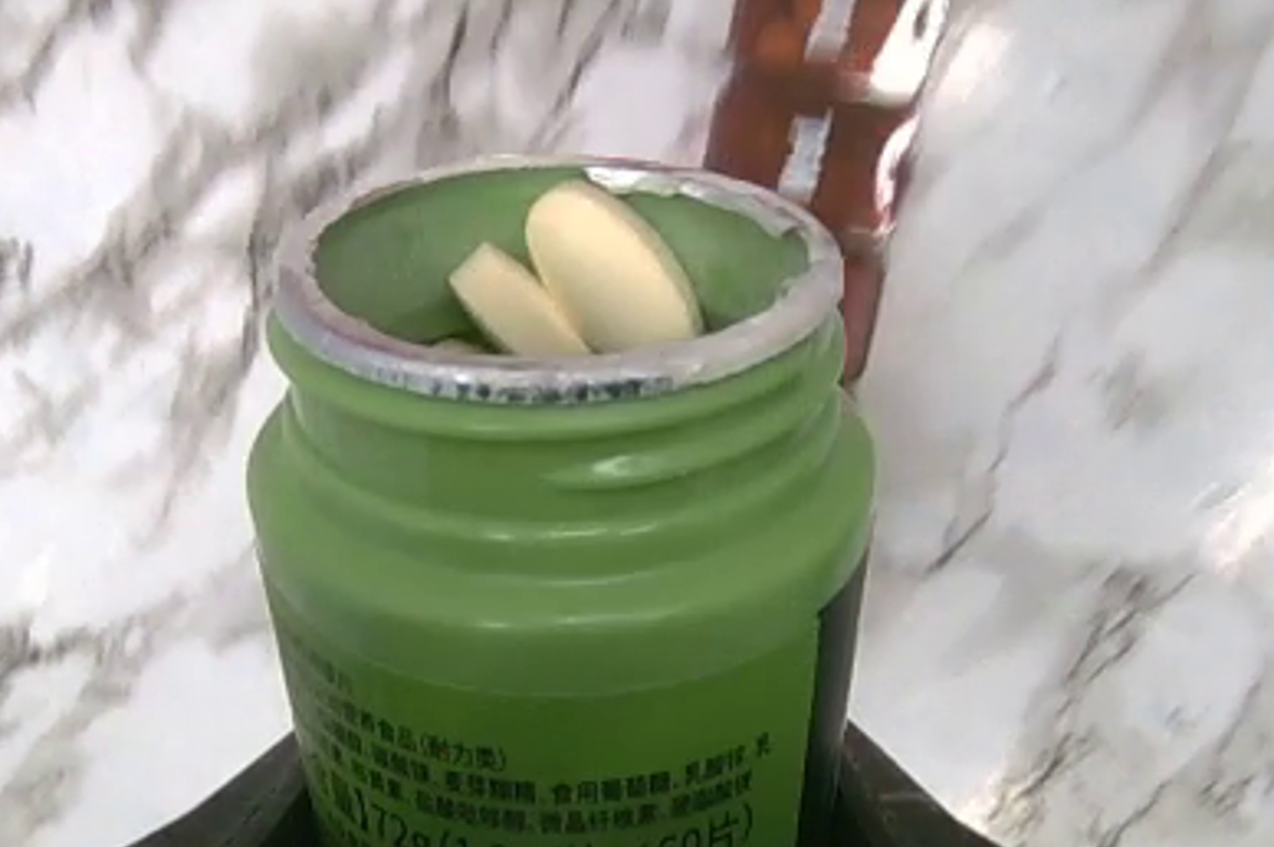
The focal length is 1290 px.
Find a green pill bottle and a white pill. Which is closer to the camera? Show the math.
Green pill bottle: at (563, 582), depth: about 8.6 cm
White pill: at (513, 310), depth: about 11.0 cm
Comparison: 8.6 < 11.0
Closer to the camera: green pill bottle
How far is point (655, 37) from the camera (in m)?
0.275
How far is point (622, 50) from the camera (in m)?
0.276
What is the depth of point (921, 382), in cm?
27.4
